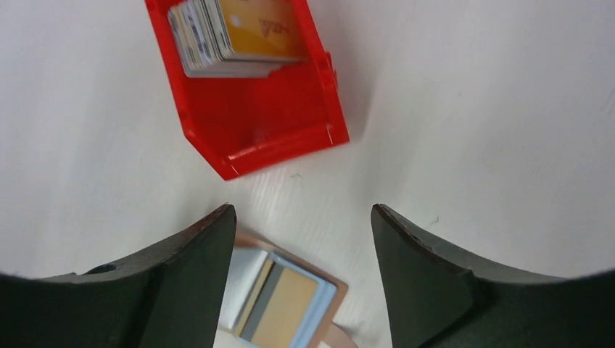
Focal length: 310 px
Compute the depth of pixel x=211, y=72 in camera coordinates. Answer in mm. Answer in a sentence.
The camera is separated from pixel x=211, y=72 by 255 mm.
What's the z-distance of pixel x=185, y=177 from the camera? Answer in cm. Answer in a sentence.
The range from the camera to pixel x=185, y=177 is 32 cm.
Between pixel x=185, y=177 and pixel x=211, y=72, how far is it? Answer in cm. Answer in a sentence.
The distance from pixel x=211, y=72 to pixel x=185, y=177 is 12 cm.
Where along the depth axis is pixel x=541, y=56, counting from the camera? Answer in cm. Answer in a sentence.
Looking through the camera, pixel x=541, y=56 is about 27 cm away.
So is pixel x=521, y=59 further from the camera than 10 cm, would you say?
yes
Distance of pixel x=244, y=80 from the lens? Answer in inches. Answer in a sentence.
The depth of pixel x=244, y=80 is 12 in.
